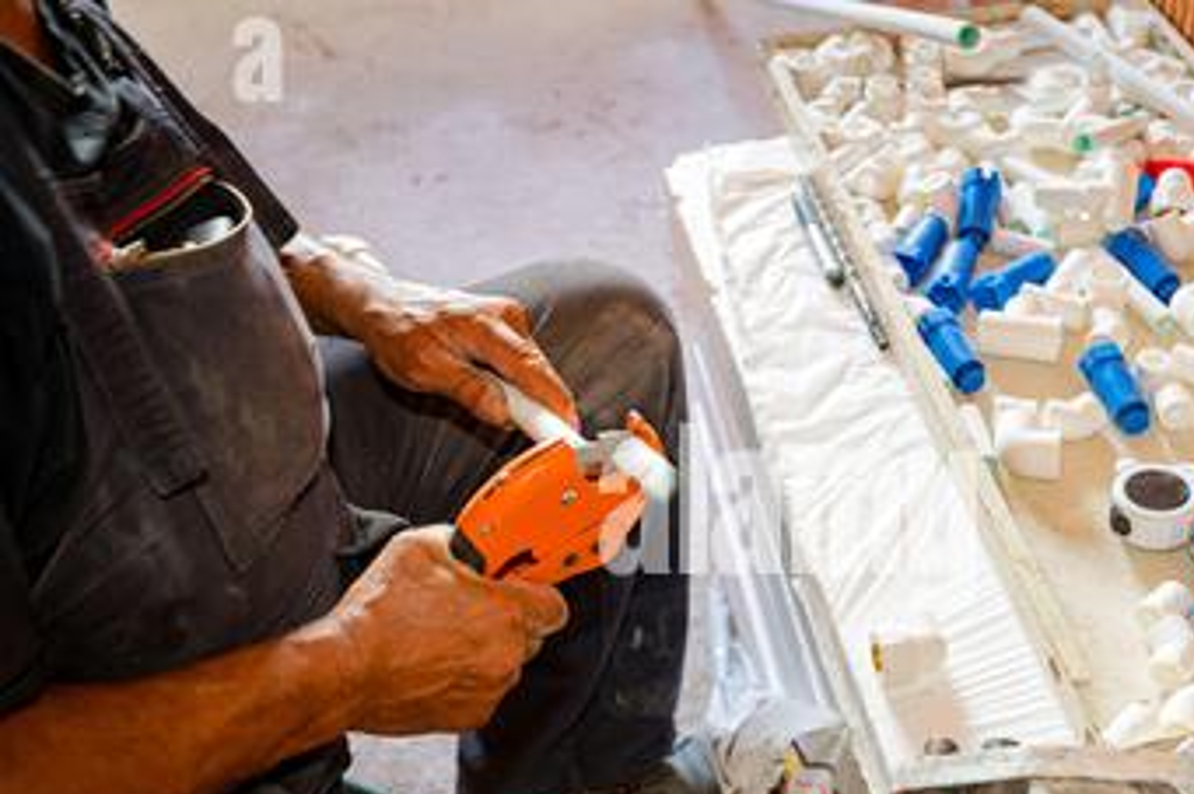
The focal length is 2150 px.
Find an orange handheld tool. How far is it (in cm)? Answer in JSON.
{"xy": [561, 501], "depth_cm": 150.4}
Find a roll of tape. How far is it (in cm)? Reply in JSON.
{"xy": [1157, 505], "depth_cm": 165.4}
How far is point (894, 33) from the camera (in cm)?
217.8
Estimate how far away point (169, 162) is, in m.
1.525
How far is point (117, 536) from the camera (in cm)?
141.1
